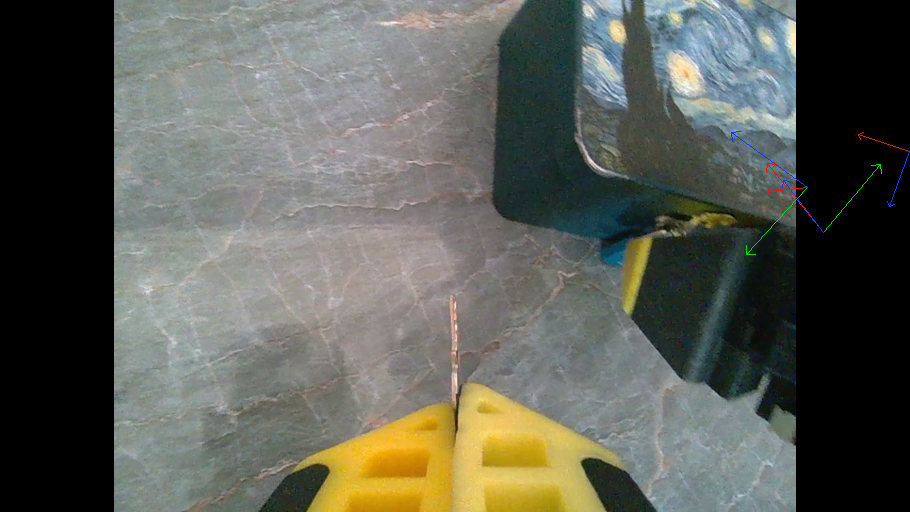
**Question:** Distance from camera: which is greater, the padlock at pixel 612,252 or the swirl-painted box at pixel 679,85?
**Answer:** the padlock

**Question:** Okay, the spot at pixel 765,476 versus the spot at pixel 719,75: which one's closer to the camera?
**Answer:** Going with the spot at pixel 719,75.

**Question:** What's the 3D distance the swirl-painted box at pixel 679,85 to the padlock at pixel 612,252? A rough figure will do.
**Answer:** Around 0.09 m, point to point.

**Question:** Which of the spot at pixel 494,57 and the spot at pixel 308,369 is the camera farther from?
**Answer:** My answer is the spot at pixel 494,57.

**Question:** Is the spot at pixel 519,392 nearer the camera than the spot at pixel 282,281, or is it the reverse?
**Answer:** The spot at pixel 282,281 is closest.

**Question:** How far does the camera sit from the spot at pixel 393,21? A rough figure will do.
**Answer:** It's about 0.22 m away.

